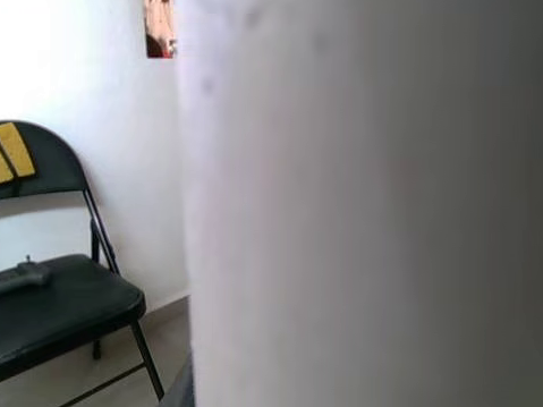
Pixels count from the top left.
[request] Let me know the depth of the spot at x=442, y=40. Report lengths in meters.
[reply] roughly 0.035 meters
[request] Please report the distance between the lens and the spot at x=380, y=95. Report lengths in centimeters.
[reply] roughly 4.0 centimeters
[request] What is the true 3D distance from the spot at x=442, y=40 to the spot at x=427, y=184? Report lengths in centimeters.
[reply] roughly 1.3 centimeters
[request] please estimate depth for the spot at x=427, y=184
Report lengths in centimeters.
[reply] roughly 4.3 centimeters
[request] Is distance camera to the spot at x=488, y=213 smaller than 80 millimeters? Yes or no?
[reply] yes
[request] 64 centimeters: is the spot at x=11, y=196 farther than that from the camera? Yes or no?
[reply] yes
